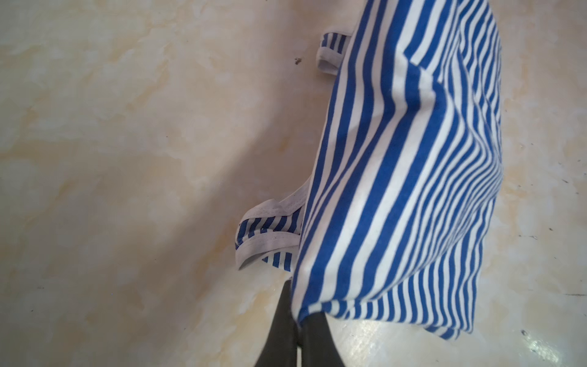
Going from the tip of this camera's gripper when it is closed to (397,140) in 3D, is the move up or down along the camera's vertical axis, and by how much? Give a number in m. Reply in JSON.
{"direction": "up", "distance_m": 0.063}

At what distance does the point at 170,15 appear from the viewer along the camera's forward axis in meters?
0.21

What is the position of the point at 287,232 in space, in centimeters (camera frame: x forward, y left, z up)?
(15.8, 0.7, -4.0)

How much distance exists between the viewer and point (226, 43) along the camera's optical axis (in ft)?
0.68

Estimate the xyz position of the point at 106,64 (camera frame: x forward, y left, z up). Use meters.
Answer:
(0.193, 0.179, 0.099)

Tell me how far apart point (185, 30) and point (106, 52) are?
75mm

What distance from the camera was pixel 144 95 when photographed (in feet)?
0.62

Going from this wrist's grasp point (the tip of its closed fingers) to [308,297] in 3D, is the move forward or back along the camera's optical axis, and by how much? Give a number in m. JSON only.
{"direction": "back", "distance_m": 0.019}

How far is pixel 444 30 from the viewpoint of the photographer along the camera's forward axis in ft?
0.25

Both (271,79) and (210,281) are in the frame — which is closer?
(210,281)

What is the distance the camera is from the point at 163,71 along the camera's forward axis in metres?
0.20

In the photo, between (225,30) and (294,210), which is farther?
(225,30)

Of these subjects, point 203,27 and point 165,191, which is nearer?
point 165,191

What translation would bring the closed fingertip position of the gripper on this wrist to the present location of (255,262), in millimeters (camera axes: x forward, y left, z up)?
(70, 32, -13)

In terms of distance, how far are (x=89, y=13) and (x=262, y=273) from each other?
0.29m

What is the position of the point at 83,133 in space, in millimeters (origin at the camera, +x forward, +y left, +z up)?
(178, 185, 35)

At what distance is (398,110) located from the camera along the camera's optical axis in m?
0.08

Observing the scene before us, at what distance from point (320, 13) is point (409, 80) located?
0.20 m

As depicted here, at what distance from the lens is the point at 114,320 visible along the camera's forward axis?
15.0cm

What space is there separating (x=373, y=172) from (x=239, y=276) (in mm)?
135

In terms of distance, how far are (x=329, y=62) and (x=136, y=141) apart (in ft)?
0.62

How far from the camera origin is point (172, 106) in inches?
7.41

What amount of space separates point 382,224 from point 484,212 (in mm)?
151

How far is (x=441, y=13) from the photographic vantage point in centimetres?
7.4

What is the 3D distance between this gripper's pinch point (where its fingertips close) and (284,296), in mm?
17
